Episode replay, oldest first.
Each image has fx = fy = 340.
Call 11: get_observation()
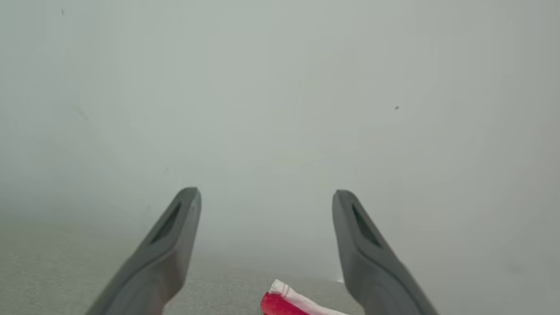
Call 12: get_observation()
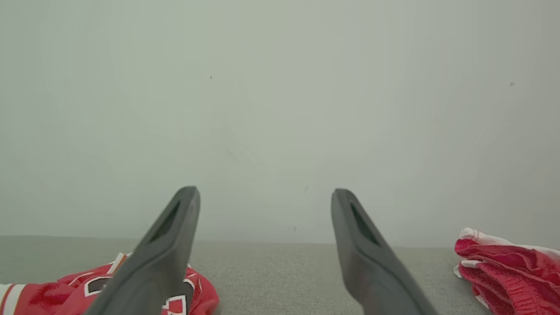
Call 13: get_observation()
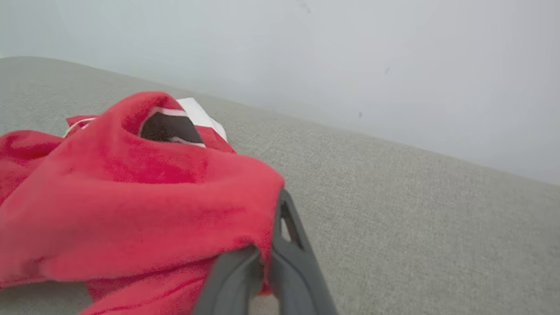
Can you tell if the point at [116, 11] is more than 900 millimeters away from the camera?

no

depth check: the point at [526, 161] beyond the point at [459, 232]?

yes

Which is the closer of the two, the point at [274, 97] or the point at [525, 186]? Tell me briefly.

The point at [525, 186] is the nearer one.

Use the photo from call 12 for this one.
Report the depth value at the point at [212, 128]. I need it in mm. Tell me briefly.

About 702 millimeters.

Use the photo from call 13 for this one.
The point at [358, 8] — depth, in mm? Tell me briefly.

523 millimeters.

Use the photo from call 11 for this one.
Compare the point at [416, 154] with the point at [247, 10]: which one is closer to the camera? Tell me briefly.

I'd say the point at [247, 10].

